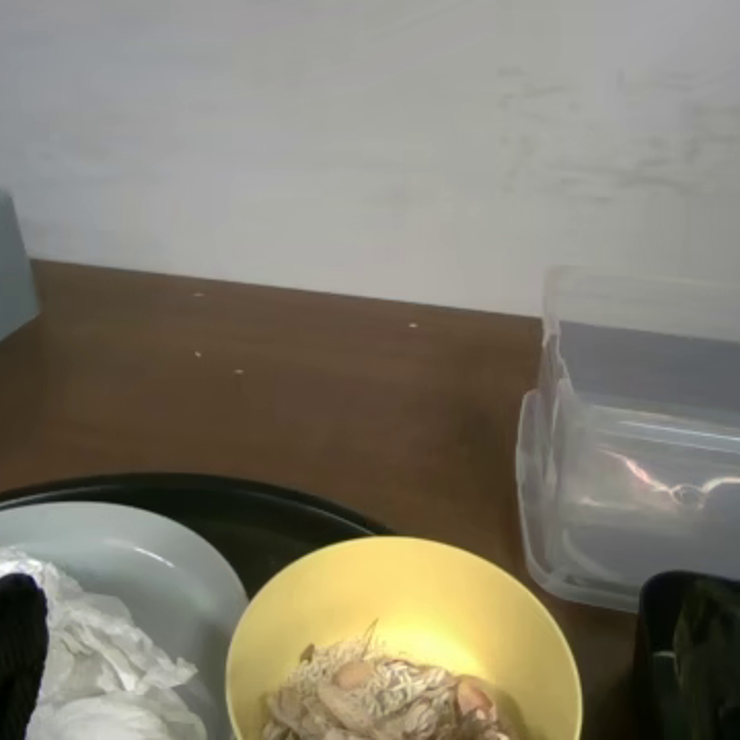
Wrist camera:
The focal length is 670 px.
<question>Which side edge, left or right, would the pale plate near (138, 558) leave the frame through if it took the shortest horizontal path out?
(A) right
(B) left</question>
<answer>(B) left</answer>
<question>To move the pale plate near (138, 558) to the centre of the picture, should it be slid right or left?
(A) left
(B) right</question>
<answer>(B) right</answer>
